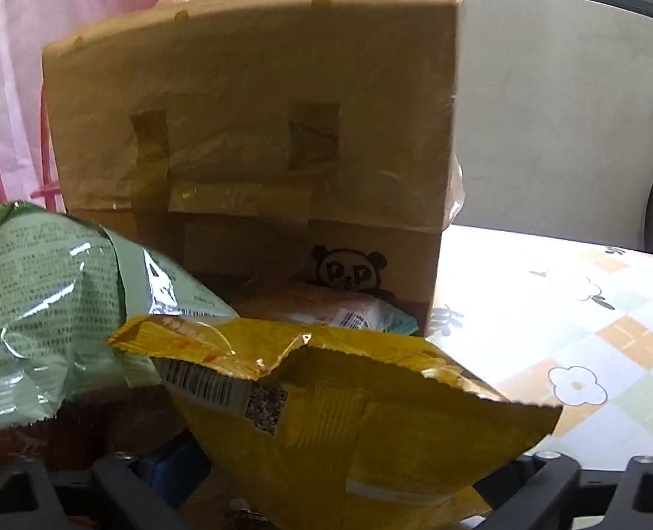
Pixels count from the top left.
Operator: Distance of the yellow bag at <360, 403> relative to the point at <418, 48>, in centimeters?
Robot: 18.3 cm
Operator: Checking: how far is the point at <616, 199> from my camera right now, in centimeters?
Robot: 144.1 cm
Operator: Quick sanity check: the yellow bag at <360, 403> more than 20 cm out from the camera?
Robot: Nope
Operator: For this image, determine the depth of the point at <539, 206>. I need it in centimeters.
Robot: 157.4 cm
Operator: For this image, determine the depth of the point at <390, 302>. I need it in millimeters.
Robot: 276 mm
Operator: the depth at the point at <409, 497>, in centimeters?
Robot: 9.1 cm
